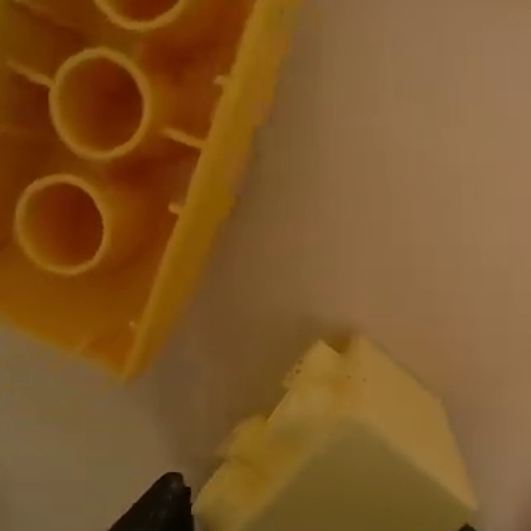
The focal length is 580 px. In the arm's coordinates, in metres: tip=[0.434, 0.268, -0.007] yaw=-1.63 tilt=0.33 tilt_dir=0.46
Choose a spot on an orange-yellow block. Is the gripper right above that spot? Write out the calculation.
Orange-yellow block: at (25, 240)
Where the gripper would land: (289, 505)
Gap right in the image ≈ -0.033 m
Gap up in the image ≈ 0.044 m
Image right, in the arm's axes = (cos(yaw), sin(yaw)) = (cos(-1.63), sin(-1.63)) = (-0.059, -0.998)
Image up, in the arm's axes = (-sin(yaw), cos(yaw)) = (0.998, -0.059)
Move = gap right × image right + gap up × image up = -0.033 × (-0.059, -0.998) + 0.044 × (0.998, -0.059) = (0.046, 0.030) m
Goal = tip + move = (0.434, 0.268) + (0.046, 0.030) = (0.480, 0.298) m
Distance to move = √(0.046² + 0.030²) = 0.055 m
Lined up (within 0.02 m)? 0.055 ≥ 0.02, so no
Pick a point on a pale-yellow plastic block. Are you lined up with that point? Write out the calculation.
Pale-yellow plastic block: at (340, 490)
Where the gripper would land: (289, 505)
Gap right in the image ≈ 0.010 m
Gap up in the image ≈ 0.016 m
Image right, in the arm's axes = (cos(yaw), sin(yaw)) = (cos(-1.63), sin(-1.63)) = (-0.059, -0.998)
Image up, in the arm's axes = (-sin(yaw), cos(yaw)) = (0.998, -0.059)
Move = gap right × image right + gap up × image up = 0.010 × (-0.059, -0.998) + 0.016 × (0.998, -0.059) = (0.015, -0.011) m
Goal = tip + move = (0.434, 0.268) + (0.015, -0.011) = (0.449, 0.257) m
Distance to move = √(0.015² + (-0.011)²) = 0.019 m
Lined up (within 0.02 m)? 0.019 < 0.02, so yes
